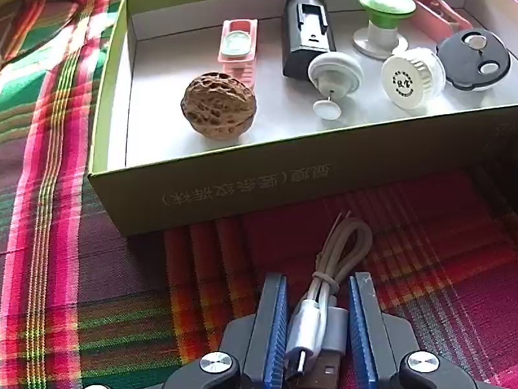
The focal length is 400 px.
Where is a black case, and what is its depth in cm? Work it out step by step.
Location: (308, 35)
Edges: (284, 36), (329, 36)
Size in pixels = 329 - 284 = 45 px
True size ≈ 2.3 cm
Distance = focal length * true size / size in pixels = 400 * 2.3 / 45 = 20.4 cm
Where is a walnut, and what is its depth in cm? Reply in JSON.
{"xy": [219, 105], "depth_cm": 15.1}
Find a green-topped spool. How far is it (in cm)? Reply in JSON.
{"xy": [384, 19], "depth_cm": 20.1}
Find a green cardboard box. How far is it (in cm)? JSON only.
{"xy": [252, 178], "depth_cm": 13.2}
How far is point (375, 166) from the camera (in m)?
0.146
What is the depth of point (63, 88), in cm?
19.5
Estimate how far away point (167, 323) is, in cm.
12.0
